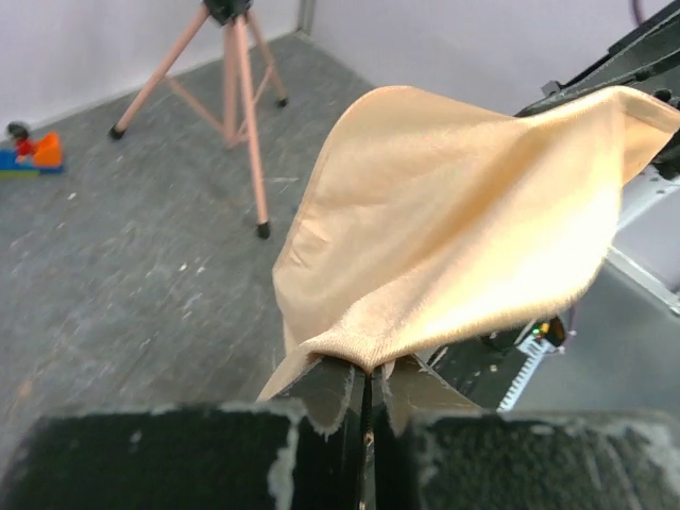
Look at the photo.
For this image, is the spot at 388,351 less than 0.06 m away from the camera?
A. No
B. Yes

A

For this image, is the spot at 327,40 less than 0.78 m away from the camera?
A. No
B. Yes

A

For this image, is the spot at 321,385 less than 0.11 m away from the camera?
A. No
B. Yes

B

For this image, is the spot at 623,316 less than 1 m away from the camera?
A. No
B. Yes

B

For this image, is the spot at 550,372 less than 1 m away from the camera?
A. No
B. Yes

B

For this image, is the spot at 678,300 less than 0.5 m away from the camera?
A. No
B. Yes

A

